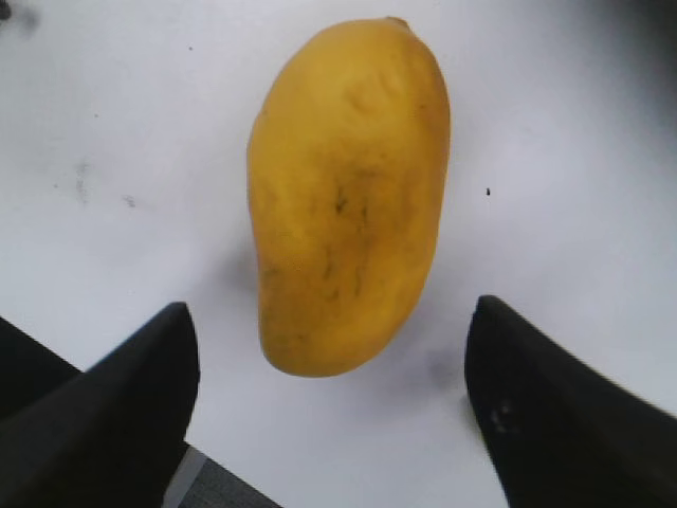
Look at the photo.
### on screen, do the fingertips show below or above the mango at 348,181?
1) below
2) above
1

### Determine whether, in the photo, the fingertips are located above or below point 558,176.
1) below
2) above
1

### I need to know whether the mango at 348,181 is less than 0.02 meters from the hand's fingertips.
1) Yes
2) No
2

